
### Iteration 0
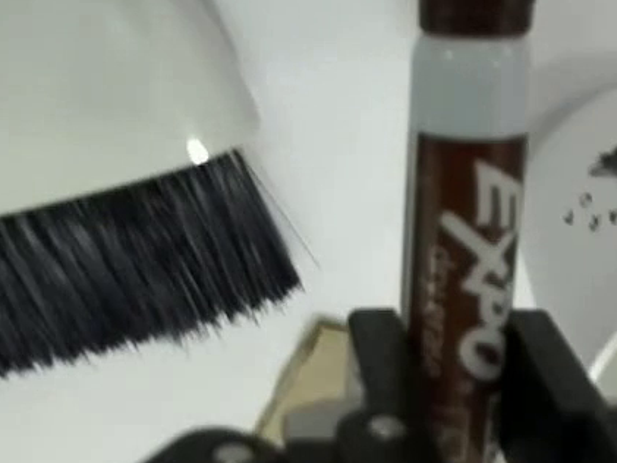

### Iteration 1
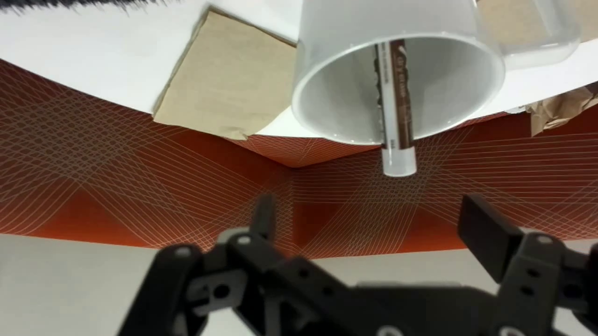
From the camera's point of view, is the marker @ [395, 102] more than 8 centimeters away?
yes

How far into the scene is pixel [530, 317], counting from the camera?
about 7.4 centimeters

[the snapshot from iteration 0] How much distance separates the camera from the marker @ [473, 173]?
about 15.4 centimeters

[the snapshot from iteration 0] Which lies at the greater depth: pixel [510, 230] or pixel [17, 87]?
pixel [17, 87]

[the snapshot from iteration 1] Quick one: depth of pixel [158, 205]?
about 94.1 centimeters

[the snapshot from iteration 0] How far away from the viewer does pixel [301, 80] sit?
about 28.6 centimeters

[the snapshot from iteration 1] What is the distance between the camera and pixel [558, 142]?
about 89.9 centimeters

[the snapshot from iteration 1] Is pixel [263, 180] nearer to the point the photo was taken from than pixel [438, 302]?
no

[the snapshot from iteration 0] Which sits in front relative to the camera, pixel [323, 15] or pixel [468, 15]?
pixel [468, 15]

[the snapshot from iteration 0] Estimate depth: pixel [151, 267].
about 30.3 centimeters

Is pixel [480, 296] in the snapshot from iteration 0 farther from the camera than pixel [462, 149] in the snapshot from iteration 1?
no

